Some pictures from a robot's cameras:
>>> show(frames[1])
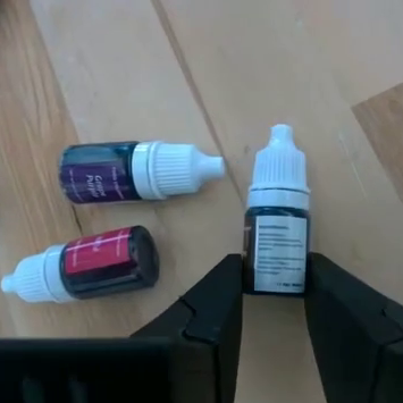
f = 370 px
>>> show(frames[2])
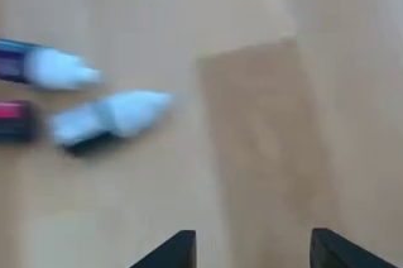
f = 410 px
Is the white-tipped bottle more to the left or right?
left
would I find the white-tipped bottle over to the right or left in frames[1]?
right
